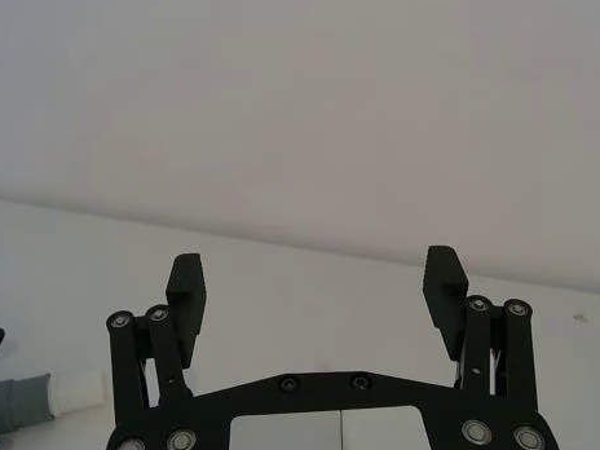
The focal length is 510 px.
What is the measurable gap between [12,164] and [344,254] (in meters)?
0.297

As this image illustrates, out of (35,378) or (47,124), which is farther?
(47,124)

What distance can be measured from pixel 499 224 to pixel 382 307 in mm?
115

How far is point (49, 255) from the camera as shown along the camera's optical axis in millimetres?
375

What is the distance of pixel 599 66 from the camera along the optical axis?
1.027 feet

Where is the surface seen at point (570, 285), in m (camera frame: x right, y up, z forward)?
(0.212, -0.047, 0.399)

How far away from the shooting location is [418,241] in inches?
15.83

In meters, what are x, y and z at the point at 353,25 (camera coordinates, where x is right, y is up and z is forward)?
(0.035, 0.129, 0.325)

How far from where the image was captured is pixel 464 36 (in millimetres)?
317

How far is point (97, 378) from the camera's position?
0.272 meters

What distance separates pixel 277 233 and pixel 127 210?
5.26 inches

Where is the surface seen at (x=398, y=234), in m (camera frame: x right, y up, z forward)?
(0.078, -0.007, 0.402)

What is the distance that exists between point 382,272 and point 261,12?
200 mm

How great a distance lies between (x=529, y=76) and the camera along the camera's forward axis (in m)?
0.323

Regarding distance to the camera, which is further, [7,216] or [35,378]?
[7,216]

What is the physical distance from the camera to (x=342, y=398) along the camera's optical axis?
111mm

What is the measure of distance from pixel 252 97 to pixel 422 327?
19.8cm

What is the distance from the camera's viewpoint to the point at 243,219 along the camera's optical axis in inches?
16.59

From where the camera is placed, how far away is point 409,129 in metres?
0.356

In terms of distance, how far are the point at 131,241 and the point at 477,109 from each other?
272mm
